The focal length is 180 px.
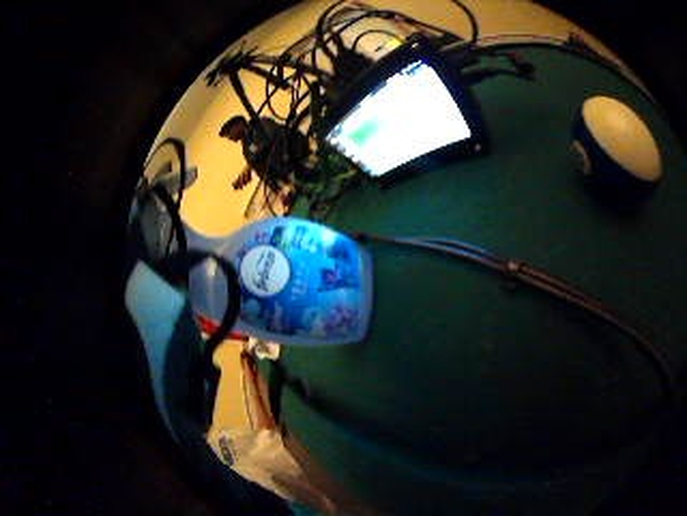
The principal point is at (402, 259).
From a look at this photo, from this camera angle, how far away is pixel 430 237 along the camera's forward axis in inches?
4.50

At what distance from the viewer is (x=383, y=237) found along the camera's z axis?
0.484 feet

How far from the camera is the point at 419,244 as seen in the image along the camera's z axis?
0.117m
